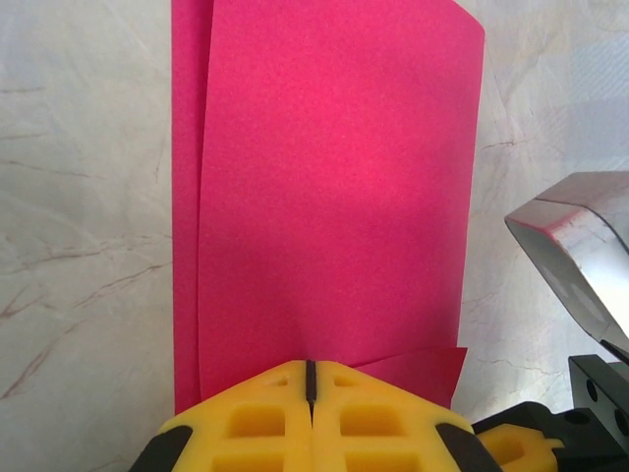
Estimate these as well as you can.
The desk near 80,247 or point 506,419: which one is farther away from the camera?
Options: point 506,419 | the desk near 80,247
point 506,419
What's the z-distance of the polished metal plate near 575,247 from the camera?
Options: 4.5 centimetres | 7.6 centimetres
7.6 centimetres
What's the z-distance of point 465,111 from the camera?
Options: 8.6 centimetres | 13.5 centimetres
13.5 centimetres
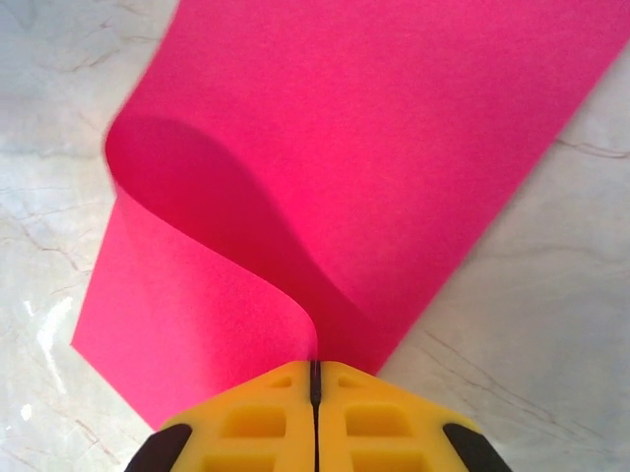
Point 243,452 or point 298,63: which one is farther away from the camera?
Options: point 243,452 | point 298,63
point 298,63
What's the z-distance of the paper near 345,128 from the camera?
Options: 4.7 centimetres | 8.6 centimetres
8.6 centimetres
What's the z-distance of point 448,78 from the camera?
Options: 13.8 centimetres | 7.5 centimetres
7.5 centimetres
